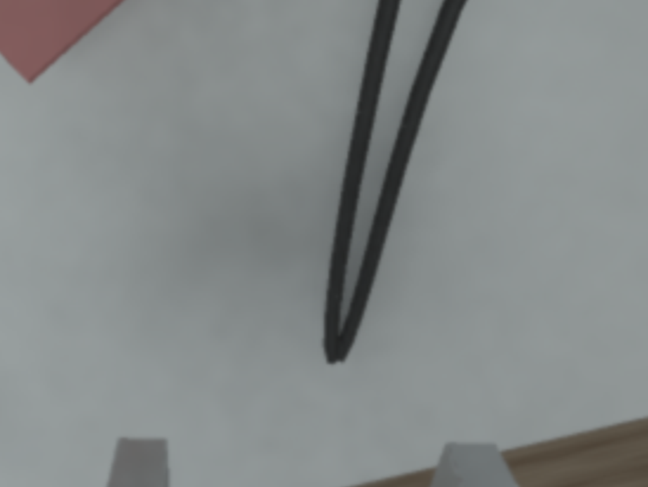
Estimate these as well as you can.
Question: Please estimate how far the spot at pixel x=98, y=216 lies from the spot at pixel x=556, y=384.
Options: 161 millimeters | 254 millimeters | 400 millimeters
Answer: 161 millimeters

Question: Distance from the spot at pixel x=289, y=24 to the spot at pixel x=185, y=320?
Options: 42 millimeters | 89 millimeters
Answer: 89 millimeters

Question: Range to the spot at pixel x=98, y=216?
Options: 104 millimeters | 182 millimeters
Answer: 182 millimeters

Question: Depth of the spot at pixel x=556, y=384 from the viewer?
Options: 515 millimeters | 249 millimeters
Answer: 249 millimeters

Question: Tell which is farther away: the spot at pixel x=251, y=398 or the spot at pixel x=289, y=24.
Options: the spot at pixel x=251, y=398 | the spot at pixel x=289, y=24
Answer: the spot at pixel x=251, y=398

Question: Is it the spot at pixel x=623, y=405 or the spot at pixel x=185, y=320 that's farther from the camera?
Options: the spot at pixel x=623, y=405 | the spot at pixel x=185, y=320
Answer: the spot at pixel x=623, y=405

